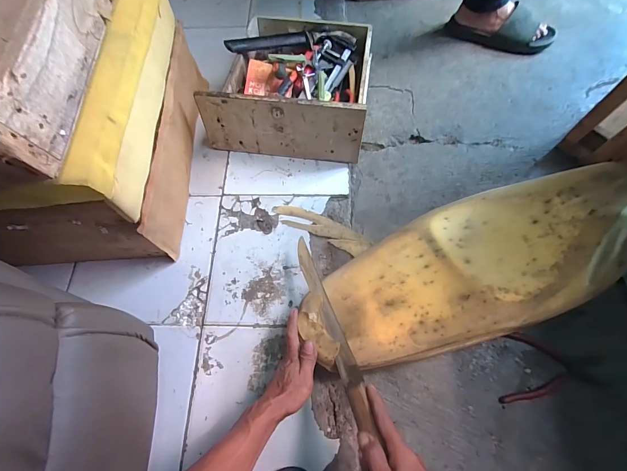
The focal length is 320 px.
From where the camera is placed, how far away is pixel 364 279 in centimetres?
54.8

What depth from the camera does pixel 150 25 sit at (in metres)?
0.591

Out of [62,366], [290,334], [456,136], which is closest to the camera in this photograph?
[62,366]

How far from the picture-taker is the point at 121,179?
469 millimetres

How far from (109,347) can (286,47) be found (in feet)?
2.533

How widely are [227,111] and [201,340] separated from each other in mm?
475

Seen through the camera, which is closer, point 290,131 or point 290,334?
point 290,334

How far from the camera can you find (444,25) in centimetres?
93.1

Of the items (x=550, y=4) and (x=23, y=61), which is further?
(x=550, y=4)

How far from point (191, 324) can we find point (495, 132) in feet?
2.685

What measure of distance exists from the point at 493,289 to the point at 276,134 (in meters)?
0.525

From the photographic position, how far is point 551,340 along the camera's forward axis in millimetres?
593

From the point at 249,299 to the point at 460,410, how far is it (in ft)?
1.419

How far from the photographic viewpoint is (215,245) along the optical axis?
68.3 centimetres

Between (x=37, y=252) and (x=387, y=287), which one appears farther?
(x=37, y=252)

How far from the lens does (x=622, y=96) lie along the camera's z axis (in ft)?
1.974

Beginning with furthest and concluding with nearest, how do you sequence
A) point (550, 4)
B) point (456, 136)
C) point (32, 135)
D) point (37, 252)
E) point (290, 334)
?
point (550, 4) > point (456, 136) > point (37, 252) > point (290, 334) > point (32, 135)

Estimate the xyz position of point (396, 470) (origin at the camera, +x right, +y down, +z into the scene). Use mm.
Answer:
(93, 264, 350)

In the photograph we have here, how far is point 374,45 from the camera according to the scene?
920 millimetres

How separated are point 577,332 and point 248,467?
617 millimetres

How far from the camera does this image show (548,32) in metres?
0.866

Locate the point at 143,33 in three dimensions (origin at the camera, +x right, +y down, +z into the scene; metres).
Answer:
(-0.300, -0.355, 0.568)

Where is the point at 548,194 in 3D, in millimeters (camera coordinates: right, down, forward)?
(421, -72, 583)
